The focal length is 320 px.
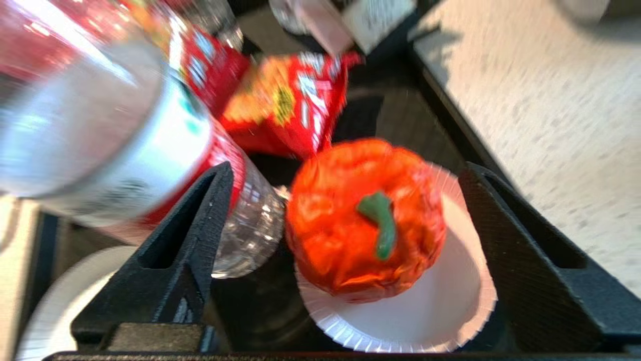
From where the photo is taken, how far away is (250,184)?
16.3 cm

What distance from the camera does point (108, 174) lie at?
3.82 inches

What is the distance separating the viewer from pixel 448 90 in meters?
0.24

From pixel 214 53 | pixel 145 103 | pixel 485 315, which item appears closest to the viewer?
pixel 145 103

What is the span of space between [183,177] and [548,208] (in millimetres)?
192

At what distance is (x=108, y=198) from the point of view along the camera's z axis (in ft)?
0.34

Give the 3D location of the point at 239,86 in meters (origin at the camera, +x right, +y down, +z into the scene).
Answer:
(-0.055, -0.063, 0.219)

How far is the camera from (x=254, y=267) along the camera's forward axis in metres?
0.20

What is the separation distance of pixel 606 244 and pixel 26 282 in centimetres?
36.4

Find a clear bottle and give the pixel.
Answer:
(115, 136)

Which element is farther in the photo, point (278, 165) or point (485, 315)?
point (278, 165)

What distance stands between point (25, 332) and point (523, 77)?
0.38 metres

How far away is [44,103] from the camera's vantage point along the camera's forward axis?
8.7 centimetres

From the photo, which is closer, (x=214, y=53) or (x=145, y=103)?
(x=145, y=103)

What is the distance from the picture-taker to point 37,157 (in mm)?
89

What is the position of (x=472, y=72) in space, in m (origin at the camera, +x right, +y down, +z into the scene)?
(0.112, -0.079, 0.239)

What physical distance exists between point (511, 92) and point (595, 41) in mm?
67

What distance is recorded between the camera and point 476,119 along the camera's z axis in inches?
8.68

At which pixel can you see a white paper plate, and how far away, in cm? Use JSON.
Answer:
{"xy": [450, 311], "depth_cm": 16.3}
